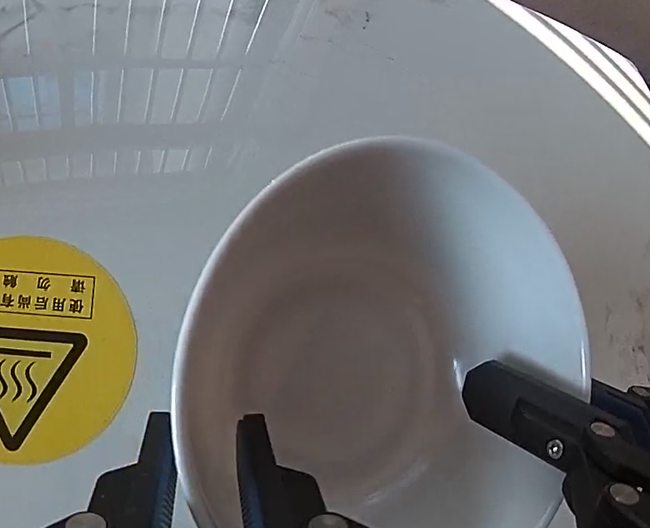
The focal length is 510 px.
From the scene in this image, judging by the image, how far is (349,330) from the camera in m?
0.159

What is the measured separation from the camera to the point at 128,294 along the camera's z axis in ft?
0.675

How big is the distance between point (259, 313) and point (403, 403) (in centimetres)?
6.0

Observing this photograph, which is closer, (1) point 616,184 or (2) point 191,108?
(2) point 191,108

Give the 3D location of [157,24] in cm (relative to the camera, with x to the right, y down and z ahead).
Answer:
(-9.3, -14.6, 27.1)

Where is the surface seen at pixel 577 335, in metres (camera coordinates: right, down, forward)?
(0.076, 0.019, 0.137)

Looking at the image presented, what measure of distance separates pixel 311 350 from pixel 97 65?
0.200 m

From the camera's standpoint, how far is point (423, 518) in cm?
14.8

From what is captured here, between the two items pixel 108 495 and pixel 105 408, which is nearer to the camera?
pixel 108 495

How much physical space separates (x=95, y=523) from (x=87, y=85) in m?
0.235

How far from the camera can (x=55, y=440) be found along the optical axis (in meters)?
0.171

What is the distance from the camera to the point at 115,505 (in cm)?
7.6

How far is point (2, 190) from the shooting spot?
19.8 centimetres

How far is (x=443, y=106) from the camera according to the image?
1.113 ft

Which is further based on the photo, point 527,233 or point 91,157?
point 91,157

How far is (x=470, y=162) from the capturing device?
0.132 m

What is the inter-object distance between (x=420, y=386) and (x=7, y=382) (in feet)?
0.518

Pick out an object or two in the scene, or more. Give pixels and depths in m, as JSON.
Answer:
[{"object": "glossy white marble table", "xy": [47, 66], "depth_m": 0.231}, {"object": "round yellow hot-surface warning sticker", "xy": [24, 351], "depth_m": 0.178}]
